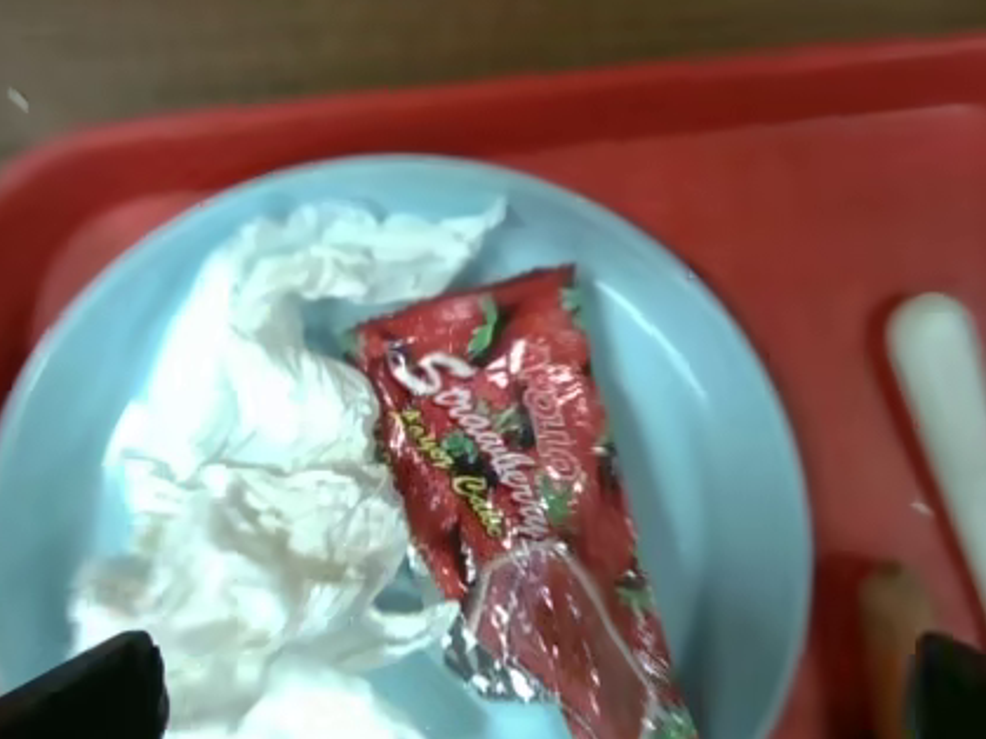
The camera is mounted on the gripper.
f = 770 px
Would the round pale blue plate at (x=742, y=448) get closer to the centre if the camera's view shifted left?
[1] no [2] yes
1
Splitting the image down the middle and listing items per half, on which half's list, left or right, does the flat red plastic tray at (x=916, y=177) not appear?
[1] right [2] left
2
